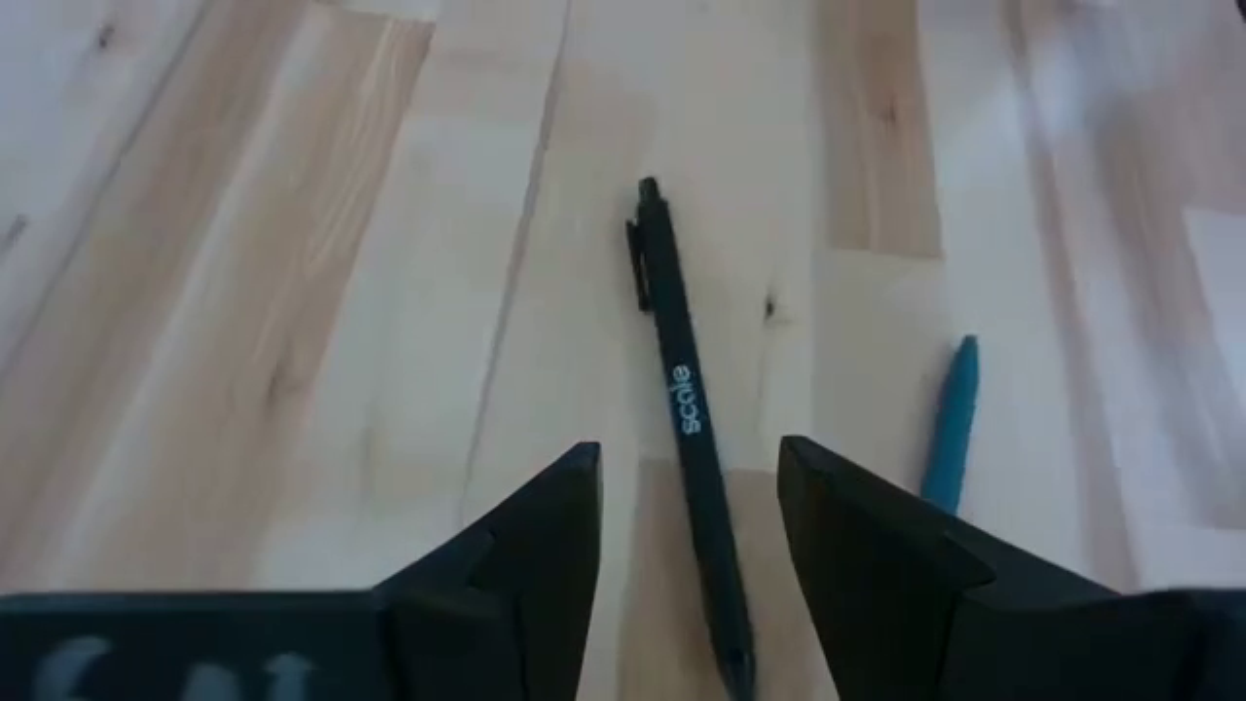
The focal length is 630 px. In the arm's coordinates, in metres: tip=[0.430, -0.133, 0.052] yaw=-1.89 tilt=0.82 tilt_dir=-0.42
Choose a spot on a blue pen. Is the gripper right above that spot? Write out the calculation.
Blue pen: pixel (951, 423)
Going straight down, the gripper lands at: (646, 532)
Offset right in the image ≈ 0.085 m
Offset up in the image ≈ 0.030 m
Image right, in the arm's axes = (cos(yaw), sin(yaw)) = (cos(-1.89), sin(-1.89)) = (-0.314, -0.949)
Image up, in the arm's axes = (-sin(yaw), cos(yaw)) = (0.949, -0.314)
Move = offset right × image right + offset up × image up = 0.085 × (-0.314, -0.949) + 0.030 × (0.949, -0.314) = (0.002, -0.090) m
Target = tip + move = (0.430, -0.133) + (0.002, -0.090) = (0.432, -0.223) m
Length of the move = √(0.002² + (-0.090)²) = 0.090 m
Lined up (within 0.02 m)? 0.090 ≥ 0.02, so no
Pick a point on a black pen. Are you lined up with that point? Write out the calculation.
Black pen: pixel (686, 421)
Going straight down, the gripper lands at: (646, 532)
Offset right in the image ≈ 0.010 m
Offset up in the image ≈ 0.027 m
Image right, in the arm's axes = (cos(yaw), sin(yaw)) = (cos(-1.89), sin(-1.89)) = (-0.314, -0.949)
Image up, in the arm's axes = (-sin(yaw), cos(yaw)) = (0.949, -0.314)
Move = offset right × image right + offset up × image up = 0.010 × (-0.314, -0.949) + 0.027 × (0.949, -0.314) = (0.022, -0.018) m
Target = tip + move = (0.430, -0.133) + (0.022, -0.018) = (0.452, -0.151) m
Length of the move = √(0.022² + (-0.018)²) = 0.028 m
Lined up (within 0.02 m)? 0.028 ≥ 0.02, so no
